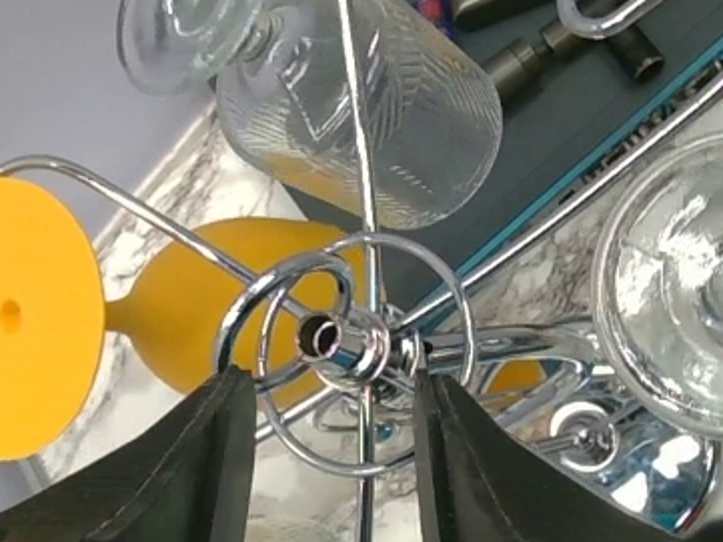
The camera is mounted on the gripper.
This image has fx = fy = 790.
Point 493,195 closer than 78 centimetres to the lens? yes
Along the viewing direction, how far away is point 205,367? 26.9 centimetres
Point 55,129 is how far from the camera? 59.3 centimetres
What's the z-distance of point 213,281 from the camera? 26.6 centimetres
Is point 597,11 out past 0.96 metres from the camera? no
